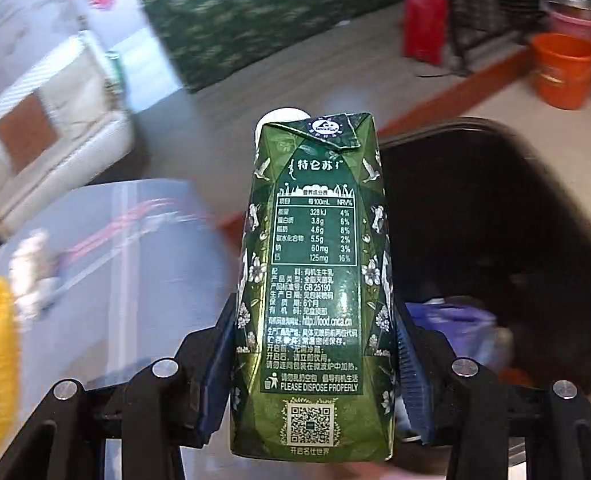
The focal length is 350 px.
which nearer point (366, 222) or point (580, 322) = point (366, 222)
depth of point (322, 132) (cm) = 11.8
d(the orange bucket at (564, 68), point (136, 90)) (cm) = 265.9
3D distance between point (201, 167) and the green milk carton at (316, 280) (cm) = 141.3
